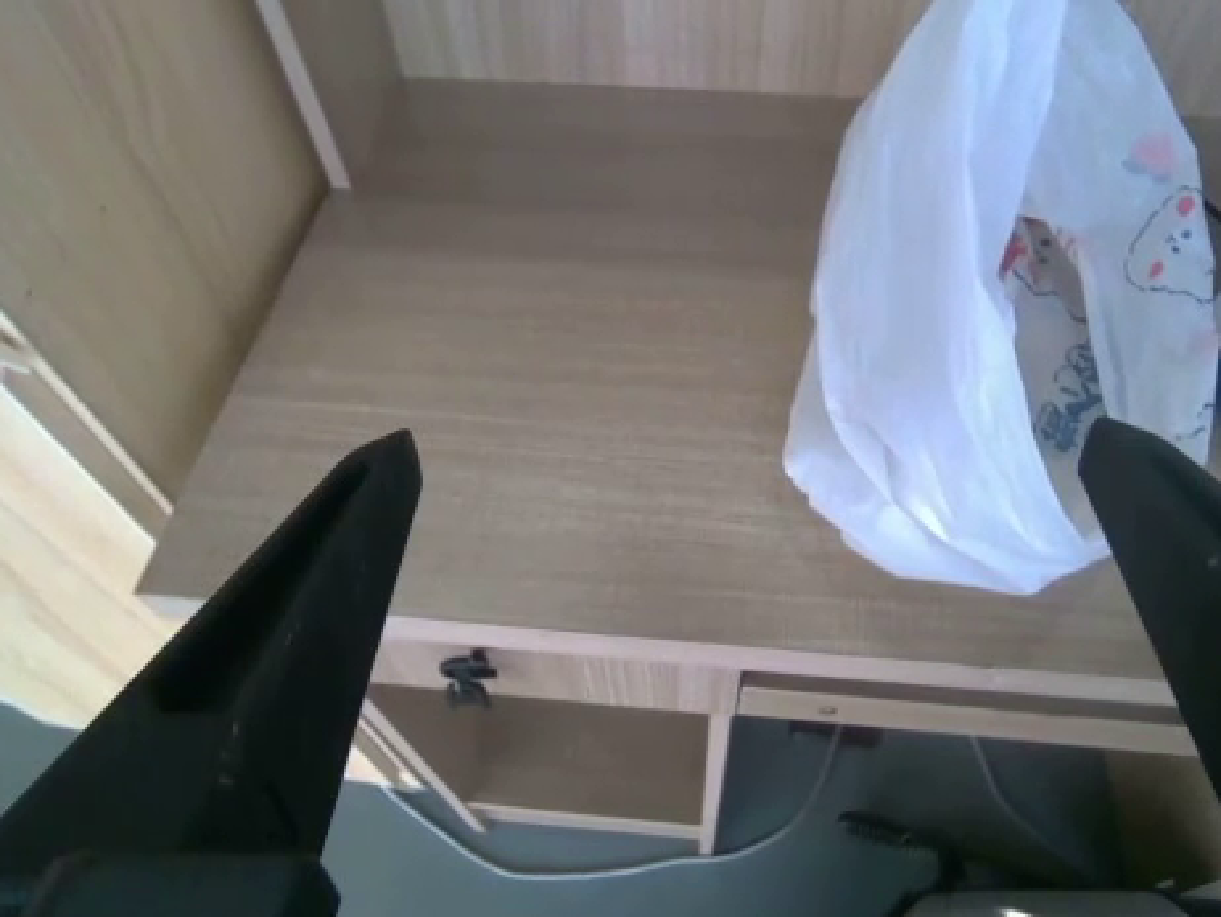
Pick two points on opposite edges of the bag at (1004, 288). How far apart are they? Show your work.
Actual size ≈ 21.8 cm
Edge pixels: (817, 262), (1212, 317)
Size in the image = sqrt((1212 - 817)^2 + (317 - 262)^2) = 399 px
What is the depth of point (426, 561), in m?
0.443
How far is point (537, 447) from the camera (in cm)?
48.2
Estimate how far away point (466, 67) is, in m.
0.673
